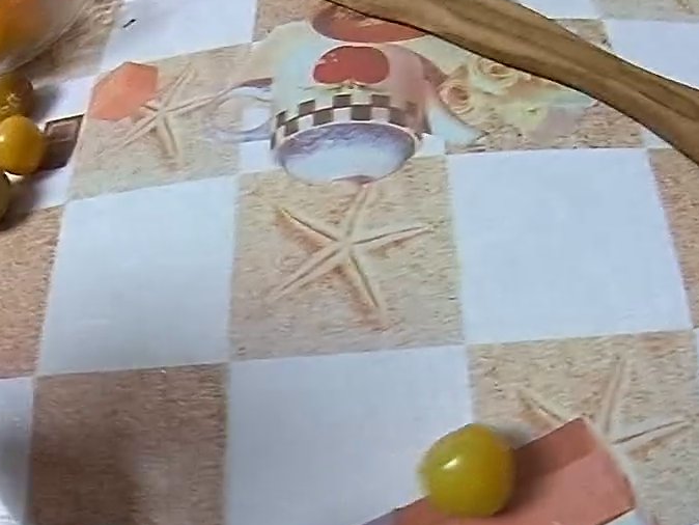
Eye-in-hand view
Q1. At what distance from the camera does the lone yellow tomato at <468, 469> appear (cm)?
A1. Depth: 14.6 cm.

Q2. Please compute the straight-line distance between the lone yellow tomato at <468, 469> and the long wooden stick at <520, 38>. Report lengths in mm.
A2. The distance is about 146 mm.

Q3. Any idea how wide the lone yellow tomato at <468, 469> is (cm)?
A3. Probably around 2.4 cm.

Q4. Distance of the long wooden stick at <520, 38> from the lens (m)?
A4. Around 0.198 m.

